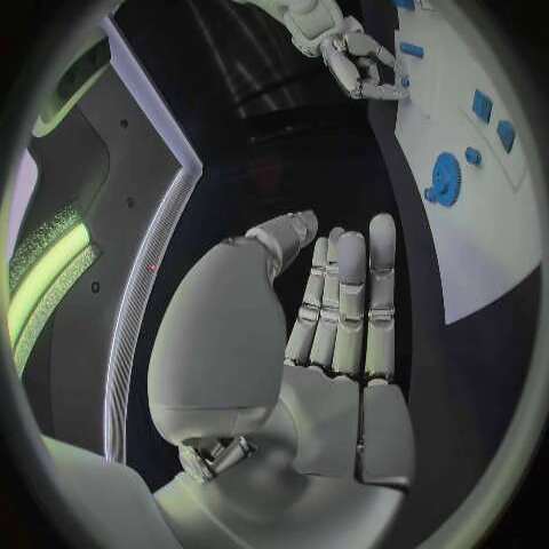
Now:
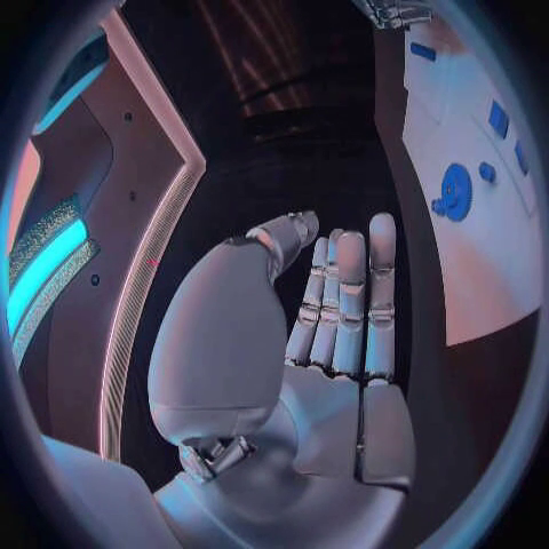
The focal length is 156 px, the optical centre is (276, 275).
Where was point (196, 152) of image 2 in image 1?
[192, 156]
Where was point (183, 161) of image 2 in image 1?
[180, 165]
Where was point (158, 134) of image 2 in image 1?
[155, 138]
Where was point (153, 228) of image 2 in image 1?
[152, 232]
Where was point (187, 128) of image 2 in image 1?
[183, 132]
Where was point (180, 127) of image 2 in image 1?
[176, 131]
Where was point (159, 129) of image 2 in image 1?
[156, 134]
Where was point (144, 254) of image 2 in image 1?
[144, 258]
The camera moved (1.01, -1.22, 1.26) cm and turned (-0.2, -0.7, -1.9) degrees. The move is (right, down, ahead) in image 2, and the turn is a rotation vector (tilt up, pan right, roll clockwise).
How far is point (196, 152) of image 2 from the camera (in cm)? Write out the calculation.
Match in image 1: (192, 156)
Lens distortion: too large to triangulate
Depth by eye ≈ 114.0 cm
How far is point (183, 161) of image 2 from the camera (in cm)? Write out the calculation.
Match in image 1: (180, 165)
Lens distortion: too large to triangulate
Depth by eye ≈ 111.3 cm
